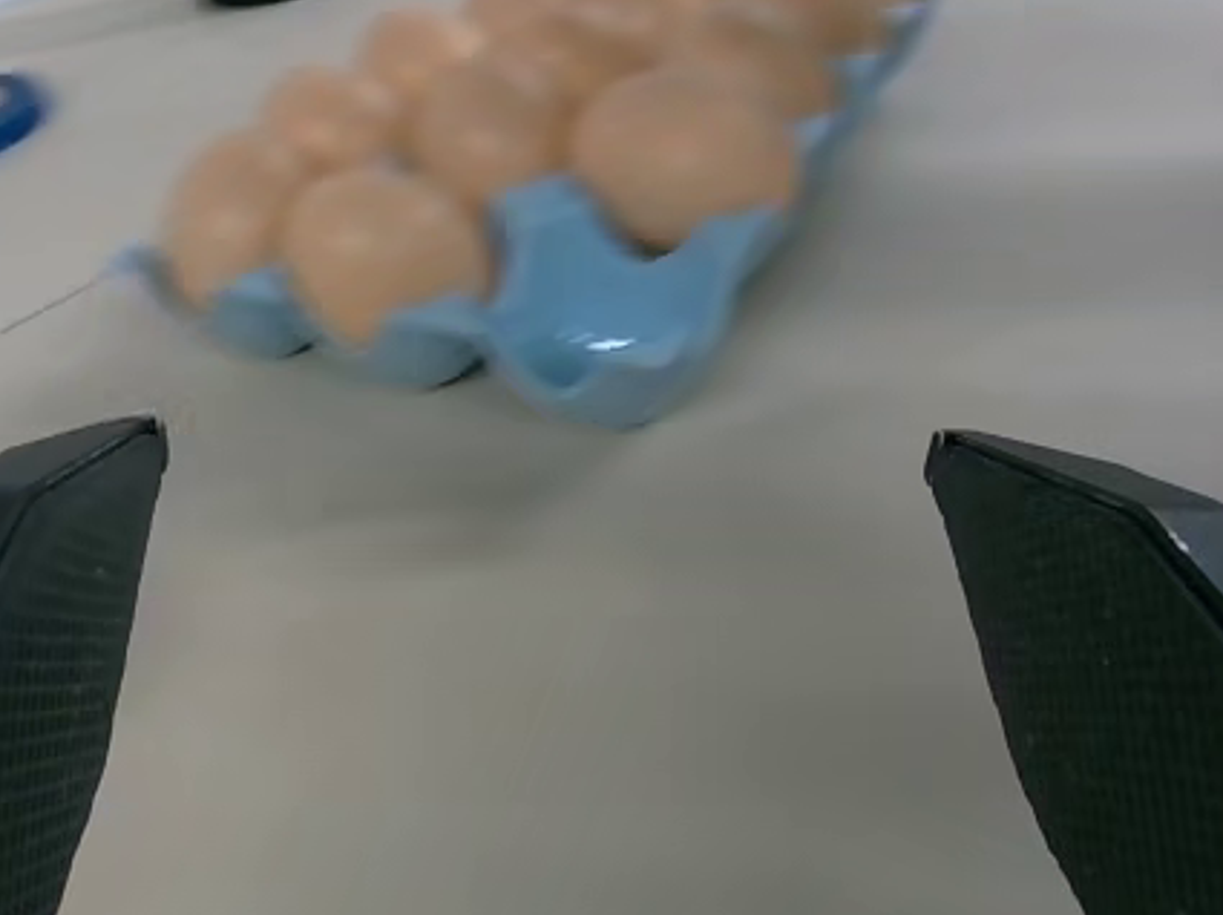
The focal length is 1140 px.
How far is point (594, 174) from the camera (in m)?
0.251
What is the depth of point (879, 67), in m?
0.306
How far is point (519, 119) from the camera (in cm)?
25.7
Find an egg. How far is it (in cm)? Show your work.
Position in the image: (378, 243)
Endpoints: (292, 283), (467, 211)
Apparent span = √((467 − 292)² + (283 − 211)²) = 189 px
True span ≈ 4.0 cm
Depth = focal length × true span ÷ apparent span = 1140 × 4.0 ÷ 189 = 24.1 cm
